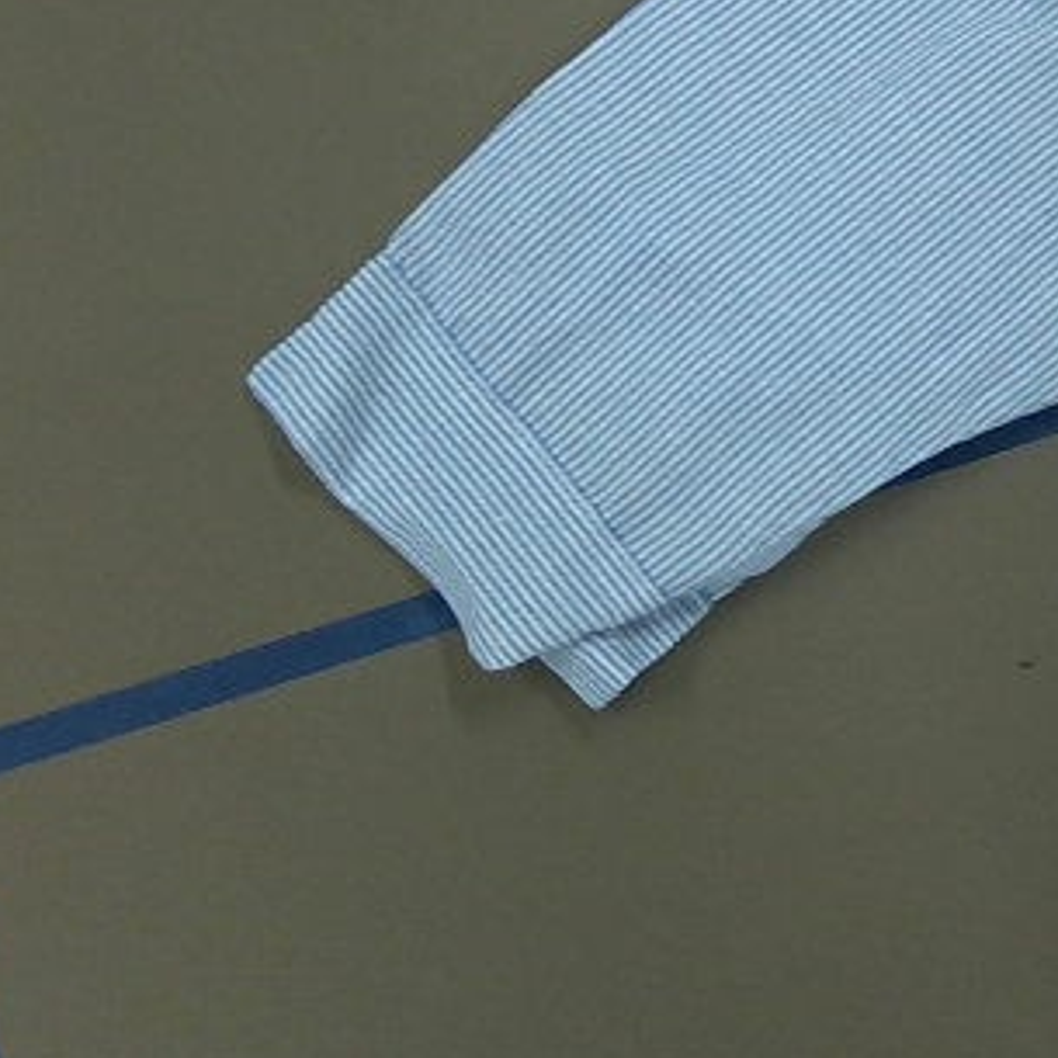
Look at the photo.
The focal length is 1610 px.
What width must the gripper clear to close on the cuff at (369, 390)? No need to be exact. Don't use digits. forty-one millimetres
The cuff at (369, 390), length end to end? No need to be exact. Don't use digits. ninety-seven millimetres
